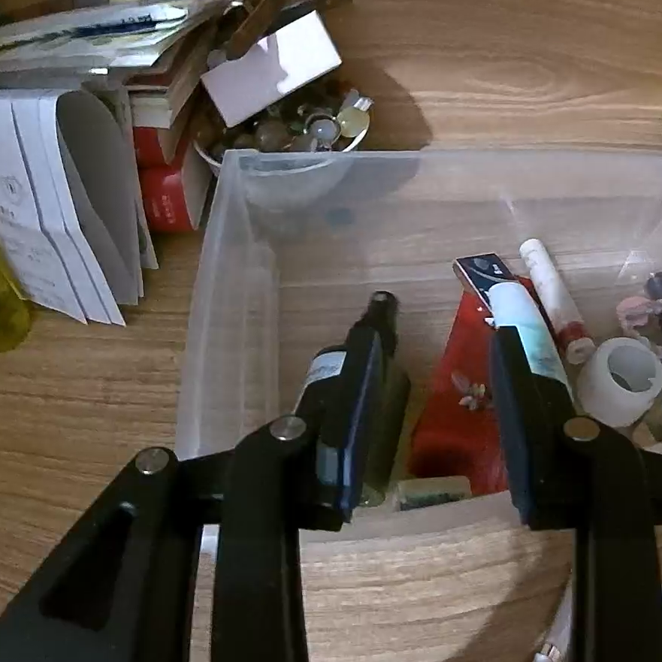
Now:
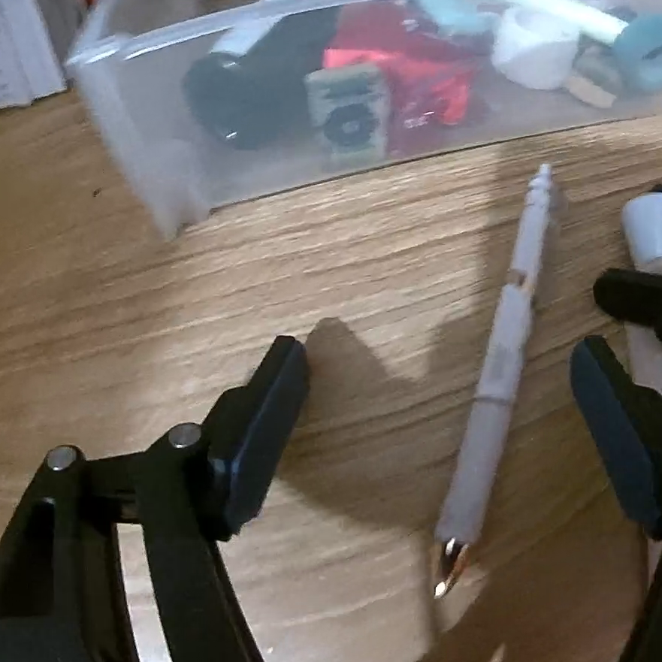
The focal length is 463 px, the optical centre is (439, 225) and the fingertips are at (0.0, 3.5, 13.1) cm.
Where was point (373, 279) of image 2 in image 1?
[435, 635]
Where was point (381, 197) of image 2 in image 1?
[448, 563]
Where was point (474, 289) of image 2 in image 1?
[520, 648]
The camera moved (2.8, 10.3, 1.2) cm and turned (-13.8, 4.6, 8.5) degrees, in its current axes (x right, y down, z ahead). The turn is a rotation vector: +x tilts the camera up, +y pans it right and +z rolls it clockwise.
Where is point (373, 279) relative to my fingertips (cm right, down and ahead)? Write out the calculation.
Same point in image 1: (435, 635)
Lens distortion: too large to triangulate
Estimated depth: about 14.4 cm
Right of the camera = (x - centre x) * depth / focal length = (373 - 439) * 14.4 / 463 = -2.1 cm
Down from the camera = (y - centre y) * depth / focal length = (279 - 225) * 14.4 / 463 = 1.7 cm
From the fingertips = (right, down, depth) - fingertips = (-2.1, 1.7, 14.4) - (0.0, 3.5, 13.1) = (-2.1, -1.8, 1.3) cm
Between the fingers? no
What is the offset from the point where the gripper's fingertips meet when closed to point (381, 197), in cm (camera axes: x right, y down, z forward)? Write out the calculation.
Same point in image 1: (448, 563)
Lens distortion: too large to triangulate
Estimated depth: about 16.3 cm
Right of the camera = (x - centre x) * depth / focal length = (381 - 439) * 16.3 / 463 = -2.0 cm
Down from the camera = (y - centre y) * depth / focal length = (197 - 225) * 16.3 / 463 = -1.0 cm
From the fingertips = (right, down, depth) - fingertips = (-2.0, -1.0, 16.3) - (0.0, 3.5, 13.1) = (-2.0, -4.5, 3.2) cm
Between the fingers? no
